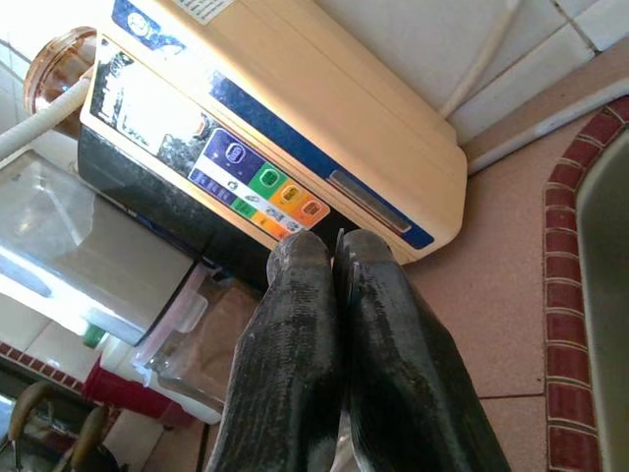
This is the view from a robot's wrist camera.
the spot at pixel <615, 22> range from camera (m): 0.29
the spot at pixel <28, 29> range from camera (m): 0.51
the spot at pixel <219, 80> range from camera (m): 0.24
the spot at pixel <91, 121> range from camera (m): 0.31
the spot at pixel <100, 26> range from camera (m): 0.24
